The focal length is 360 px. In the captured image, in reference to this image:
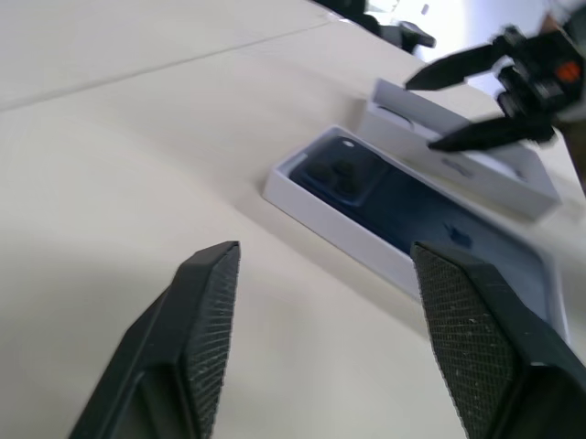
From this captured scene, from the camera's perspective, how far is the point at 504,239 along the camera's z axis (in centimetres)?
23.5

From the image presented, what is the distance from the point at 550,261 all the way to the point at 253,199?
0.657 ft

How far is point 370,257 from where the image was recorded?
0.189 m

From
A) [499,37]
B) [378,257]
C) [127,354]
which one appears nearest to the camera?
[127,354]

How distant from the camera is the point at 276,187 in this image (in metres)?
0.201

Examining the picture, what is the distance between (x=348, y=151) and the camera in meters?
0.239

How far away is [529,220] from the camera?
324mm

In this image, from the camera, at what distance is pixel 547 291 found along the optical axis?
8.34 inches

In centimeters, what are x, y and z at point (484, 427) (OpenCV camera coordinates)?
(3.5, 3.8, 6.5)

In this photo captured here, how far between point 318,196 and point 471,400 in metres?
0.132

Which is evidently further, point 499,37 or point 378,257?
point 499,37

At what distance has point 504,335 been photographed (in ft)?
0.197

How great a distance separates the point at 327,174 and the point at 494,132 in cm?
13.9

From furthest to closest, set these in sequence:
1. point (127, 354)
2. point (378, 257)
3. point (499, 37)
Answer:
point (499, 37) → point (378, 257) → point (127, 354)

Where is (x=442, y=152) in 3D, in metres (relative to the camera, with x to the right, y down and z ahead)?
(0.120, -0.056, 0.288)

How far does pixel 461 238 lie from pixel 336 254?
3.04 inches

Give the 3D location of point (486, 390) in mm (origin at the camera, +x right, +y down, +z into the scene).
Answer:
(35, 31, 64)

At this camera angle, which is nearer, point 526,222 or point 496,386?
point 496,386

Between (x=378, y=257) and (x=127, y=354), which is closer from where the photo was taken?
(x=127, y=354)

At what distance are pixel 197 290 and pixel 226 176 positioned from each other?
160 mm

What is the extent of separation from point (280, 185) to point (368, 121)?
147mm

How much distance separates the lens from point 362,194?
207mm

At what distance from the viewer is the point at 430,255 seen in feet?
0.300
